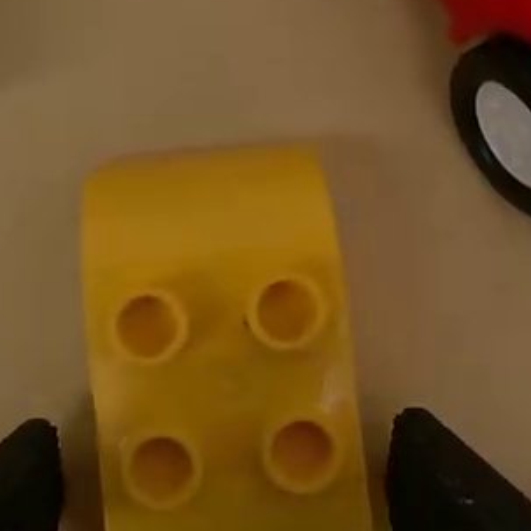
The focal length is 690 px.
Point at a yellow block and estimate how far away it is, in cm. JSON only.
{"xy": [228, 391], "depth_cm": 8.0}
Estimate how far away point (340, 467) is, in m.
0.080
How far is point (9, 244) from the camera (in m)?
0.105
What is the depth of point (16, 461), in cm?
7.7
